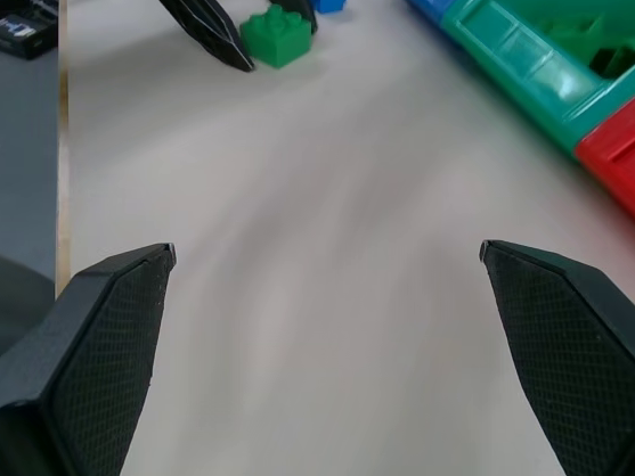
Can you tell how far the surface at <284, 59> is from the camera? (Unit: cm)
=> 26.5 cm
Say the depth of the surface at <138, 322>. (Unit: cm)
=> 8.0 cm
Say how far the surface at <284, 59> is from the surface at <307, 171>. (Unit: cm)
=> 9.5 cm
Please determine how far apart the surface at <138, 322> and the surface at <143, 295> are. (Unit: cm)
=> 0.6 cm
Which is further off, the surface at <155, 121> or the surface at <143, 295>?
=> the surface at <155, 121>
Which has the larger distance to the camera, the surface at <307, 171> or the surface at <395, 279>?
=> the surface at <307, 171>
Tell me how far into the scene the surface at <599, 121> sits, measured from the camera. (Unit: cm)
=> 18.6 cm
